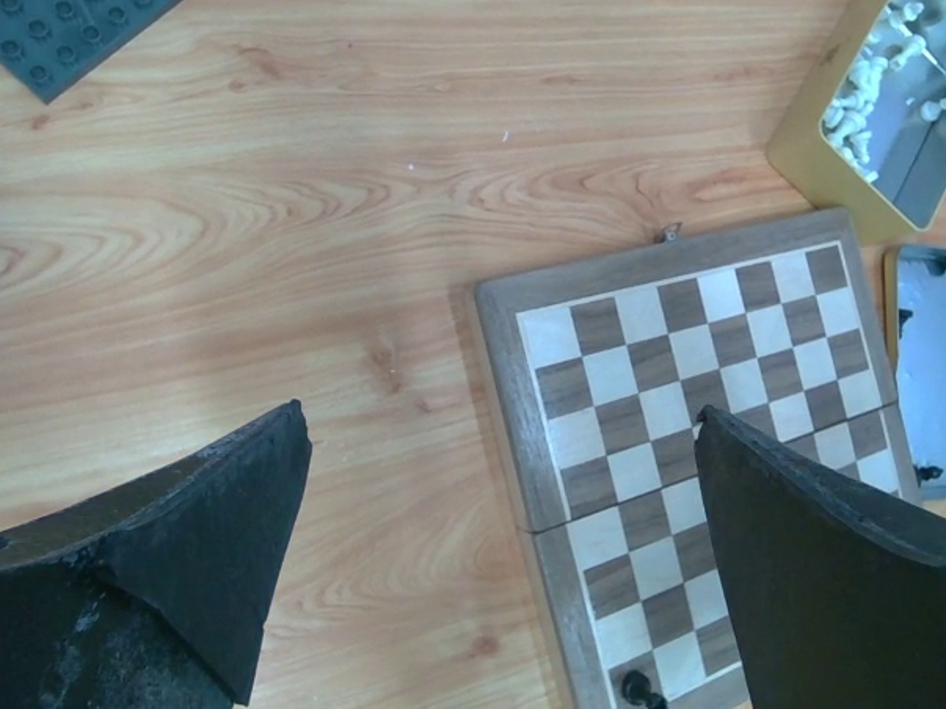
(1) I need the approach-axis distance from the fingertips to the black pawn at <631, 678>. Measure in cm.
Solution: 1.2 centimeters.
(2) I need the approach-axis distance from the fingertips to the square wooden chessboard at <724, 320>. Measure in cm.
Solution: 20.2 centimeters.
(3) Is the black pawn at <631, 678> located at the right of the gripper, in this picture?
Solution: yes
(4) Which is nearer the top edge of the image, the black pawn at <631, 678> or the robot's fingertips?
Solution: The robot's fingertips are nearer the top of the image than the black pawn at <631, 678>.
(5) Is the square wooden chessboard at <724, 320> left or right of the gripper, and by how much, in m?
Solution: Estimate: 0.139 meters right.
